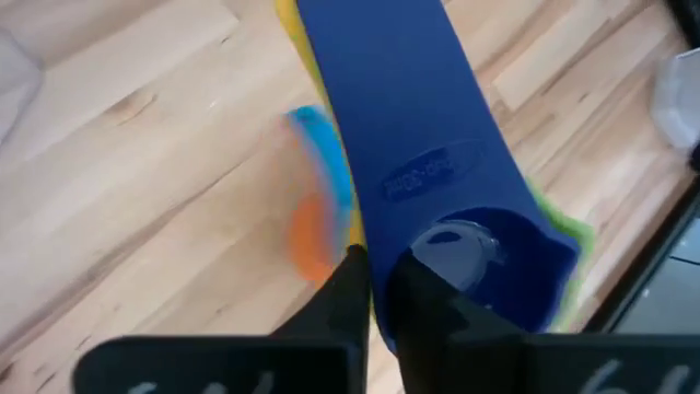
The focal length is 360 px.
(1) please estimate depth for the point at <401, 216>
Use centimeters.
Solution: The point at <401, 216> sits about 8.4 cm away.
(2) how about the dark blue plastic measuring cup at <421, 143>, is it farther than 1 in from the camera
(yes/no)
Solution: Yes
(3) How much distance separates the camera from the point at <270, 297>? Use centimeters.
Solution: 30.2 cm, roughly.
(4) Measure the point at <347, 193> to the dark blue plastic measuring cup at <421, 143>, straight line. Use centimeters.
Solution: Looks like 24.2 cm.
